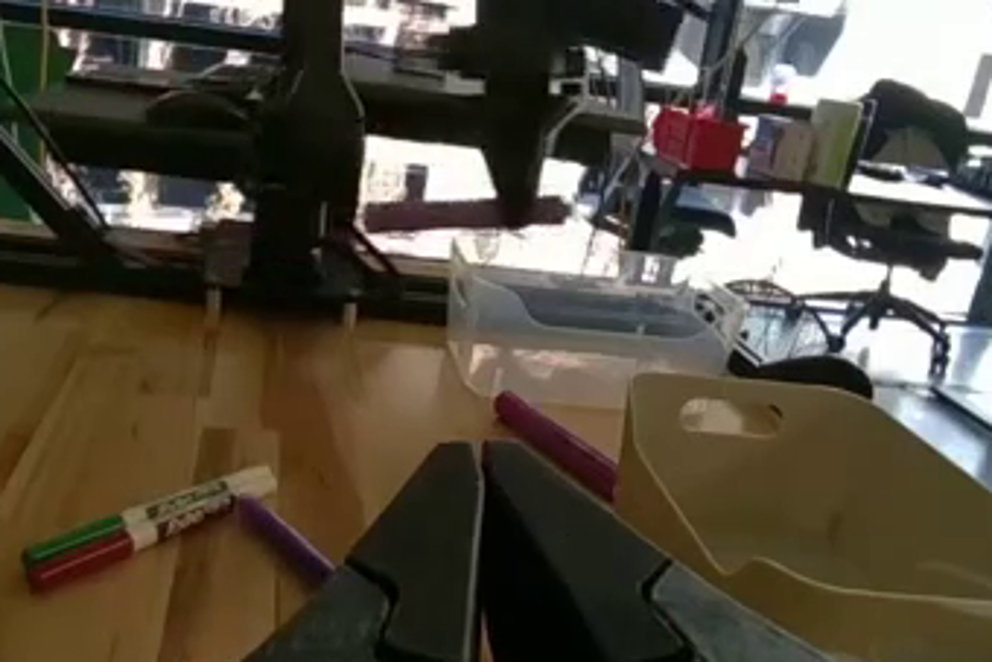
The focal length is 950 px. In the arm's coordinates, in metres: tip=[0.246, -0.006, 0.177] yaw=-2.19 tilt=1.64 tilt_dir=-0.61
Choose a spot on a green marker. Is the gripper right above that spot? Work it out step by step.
Green marker: pixel (252, 485)
Going straight down, the gripper lands: below the image
Error right in the image ≈ -0.063 m
Error up in the image ≈ 0.332 m
Image right, in the arm's axes = (cos(yaw), sin(yaw)) = (cos(-2.19), sin(-2.19)) = (-0.580, -0.814)
Image up, in the arm's axes = (-sin(yaw), cos(yaw)) = (0.814, -0.580)
Move = error right × image right + error up × image up = -0.063 × (-0.580, -0.814) + 0.332 × (0.814, -0.580) = (0.307, -0.141) m
New position = tip + move = (0.246, -0.006) + (0.307, -0.141) = (0.553, -0.147) m
Length of the move = √(0.307² + (-0.141)²) = 0.338 m
Lined up (within 0.02 m)? 0.338 ≥ 0.02, so no
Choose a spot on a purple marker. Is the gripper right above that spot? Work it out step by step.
Purple marker: pixel (304, 558)
Going straight down, the gripper lands: below the image
Error right in the image ≈ -0.031 m
Error up in the image ≈ 0.278 m
Image right, in the arm's axes = (cos(yaw), sin(yaw)) = (cos(-2.19), sin(-2.19)) = (-0.580, -0.814)
Image up, in the arm's axes = (-sin(yaw), cos(yaw)) = (0.814, -0.580)
Move = error right × image right + error up × image up = -0.031 × (-0.580, -0.814) + 0.278 × (0.814, -0.580) = (0.244, -0.136) m
New position = tip + move = (0.246, -0.006) + (0.244, -0.136) = (0.490, -0.142) m
Length of the move = √(0.244² + (-0.136)²) = 0.279 m
Lined up (within 0.02 m)? 0.279 ≥ 0.02, so no
